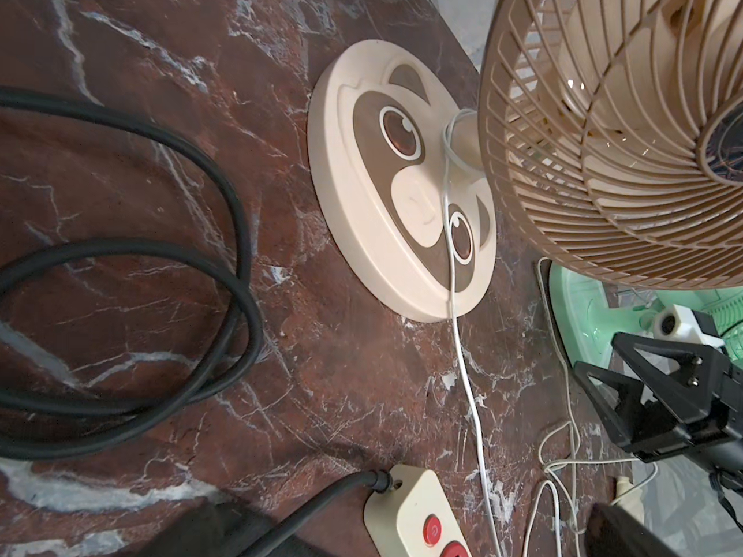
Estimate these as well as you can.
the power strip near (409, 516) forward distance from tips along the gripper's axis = 9.1 centimeters
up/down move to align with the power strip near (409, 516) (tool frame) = down by 12.1 centimeters
